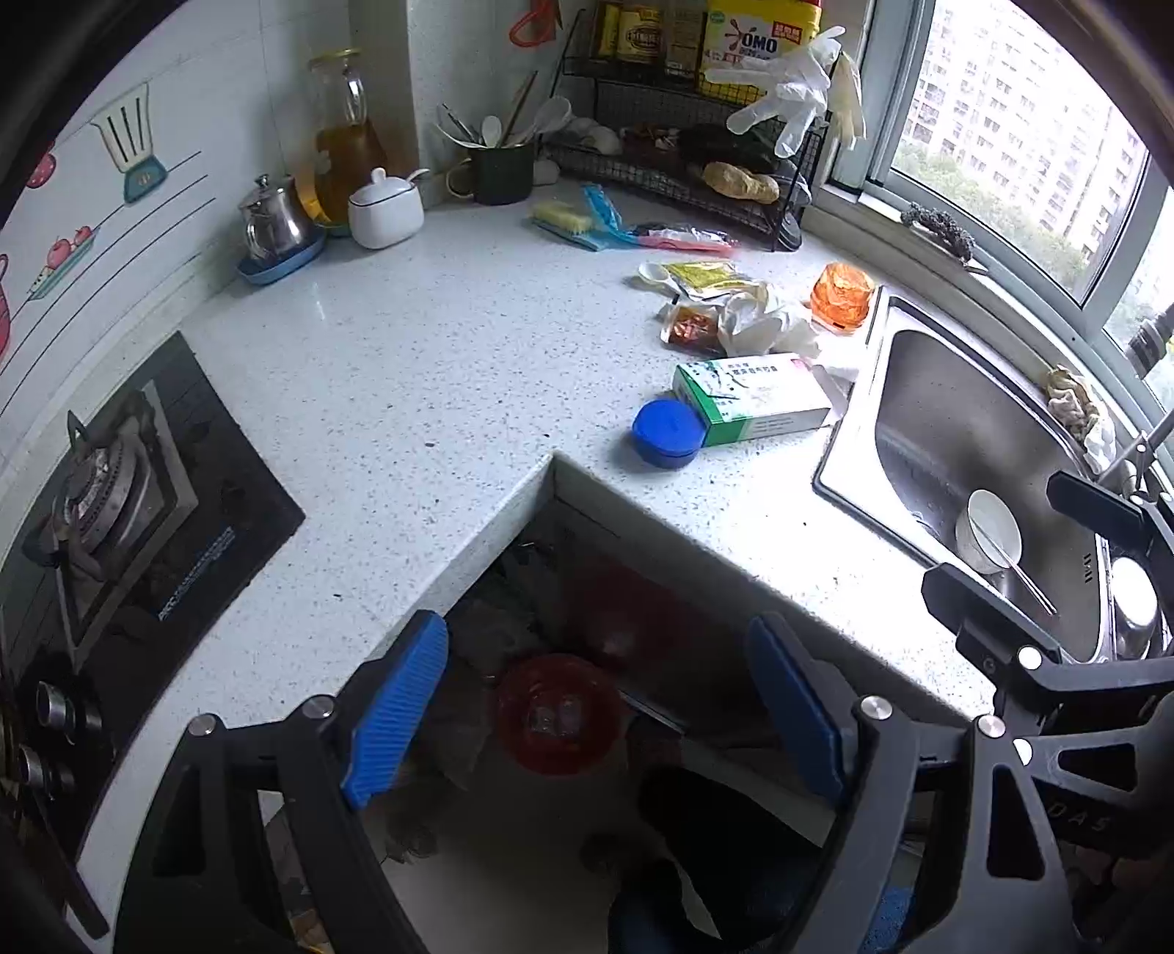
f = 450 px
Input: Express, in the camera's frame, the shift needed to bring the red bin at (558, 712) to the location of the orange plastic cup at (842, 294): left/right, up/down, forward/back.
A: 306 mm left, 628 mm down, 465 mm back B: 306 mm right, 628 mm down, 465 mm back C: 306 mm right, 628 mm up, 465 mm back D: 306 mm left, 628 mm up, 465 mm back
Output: C
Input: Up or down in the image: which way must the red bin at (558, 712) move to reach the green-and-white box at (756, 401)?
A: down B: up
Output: B
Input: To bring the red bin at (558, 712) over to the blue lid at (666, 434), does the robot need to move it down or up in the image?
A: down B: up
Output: B
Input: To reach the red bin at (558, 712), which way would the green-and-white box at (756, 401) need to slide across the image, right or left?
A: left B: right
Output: A
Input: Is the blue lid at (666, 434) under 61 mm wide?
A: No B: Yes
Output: B
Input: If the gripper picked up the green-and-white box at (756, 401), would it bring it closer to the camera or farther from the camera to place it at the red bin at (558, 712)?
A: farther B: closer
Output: A
